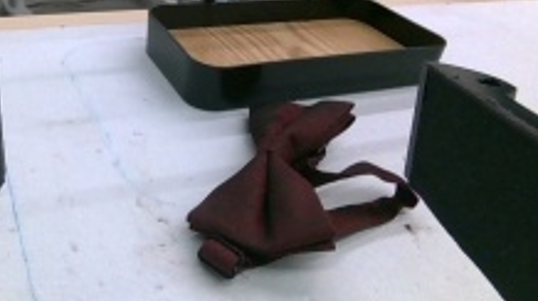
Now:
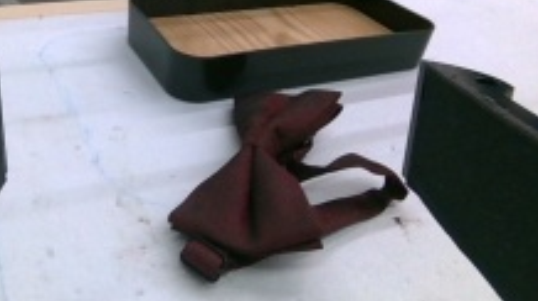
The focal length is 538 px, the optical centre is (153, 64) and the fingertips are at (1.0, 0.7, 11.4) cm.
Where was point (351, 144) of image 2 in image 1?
[364, 153]
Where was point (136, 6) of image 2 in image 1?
[156, 17]
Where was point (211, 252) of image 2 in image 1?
[227, 250]
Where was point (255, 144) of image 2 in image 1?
[270, 149]
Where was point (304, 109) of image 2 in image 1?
[318, 118]
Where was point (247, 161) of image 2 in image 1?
[263, 166]
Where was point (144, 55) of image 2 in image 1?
[162, 65]
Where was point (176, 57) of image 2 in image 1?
[194, 67]
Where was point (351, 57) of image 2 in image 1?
[364, 71]
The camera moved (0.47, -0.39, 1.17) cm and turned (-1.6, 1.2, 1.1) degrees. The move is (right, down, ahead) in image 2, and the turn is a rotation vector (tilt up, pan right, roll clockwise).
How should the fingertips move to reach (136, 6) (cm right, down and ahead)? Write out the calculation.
In image 1: (156, 17)
Lens distortion: small
With the camera's turn undone = (156, 17) rotated by (1.6, -1.2, -1.1) degrees = (144, 2)
Shift in x = 144 − 136 = 8 px, too small to triangulate
Depth by eye ≈ 37.1 cm
Right of the camera = (x − centre x) × depth ÷ focal length = (136 − 153) × 37.1 ÷ 538 = -1.2 cm
Down from the camera = (y − centre y) × depth ÷ focal length = (6 − 64) × 37.1 ÷ 538 = -4.0 cm
Offset = (right, down, depth) − fingertips = (-1.2, -4.0, 37.1) − (1.0, 0.7, 11.4) = (-2.2, -4.7, 25.7) cm
Between the fingers? no
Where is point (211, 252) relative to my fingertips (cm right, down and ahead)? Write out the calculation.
In image 1: (227, 250)
Lens distortion: small
With the camera's turn undone = (227, 250) rotated by (1.6, -1.2, -1.1) degrees = (218, 232)
Shift in y = 232 − 252 = -20 px
Pixels from centre = 232 − 64 = 168 px
Depth = (focal length × move down − pixels from centre × move ahead) ÷ shift = (538 × (-0.39) − 168 × 1.17) ÷ (-20) = (-209.82 − 196.56) ÷ (-20) = -406.38 ÷ (-20) = 20.3 cm
Right of the camera = (x − centre x) × depth ÷ focal length = (211 − 153) × 20.3 ÷ 538 = 2.2 cm
Down from the camera = (y − centre y) × depth ÷ focal length = (252 − 64) × 20.3 ÷ 538 = 7.1 cm
Offset = (right, down, depth) − fingertips = (2.2, 7.1, 20.3) − (1.0, 0.7, 11.4) = (1.2, 6.4, 8.9) cm
Between the fingers? no
